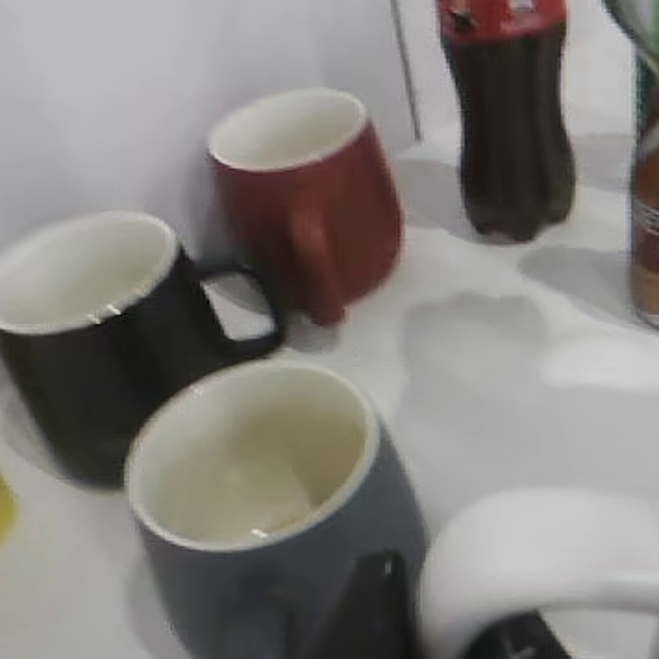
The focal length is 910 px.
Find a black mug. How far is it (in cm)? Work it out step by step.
Pixel: (99, 330)
Edge pixels: (23, 402), (190, 258)
Apparent size = √((190 − 23)² + (402 − 258)²) = 221 px
Real size ≈ 8.9 cm
Distance = focal length × real size ÷ apparent size = 910 × 8.9 ÷ 221 = 36.6 cm
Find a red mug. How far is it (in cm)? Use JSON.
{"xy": [310, 191], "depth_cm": 41.0}
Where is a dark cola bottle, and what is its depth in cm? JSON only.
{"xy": [508, 97], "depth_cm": 42.7}
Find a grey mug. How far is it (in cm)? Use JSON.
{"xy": [263, 508], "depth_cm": 33.4}
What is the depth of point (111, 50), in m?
0.435
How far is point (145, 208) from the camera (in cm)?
48.1
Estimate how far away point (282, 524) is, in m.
0.338
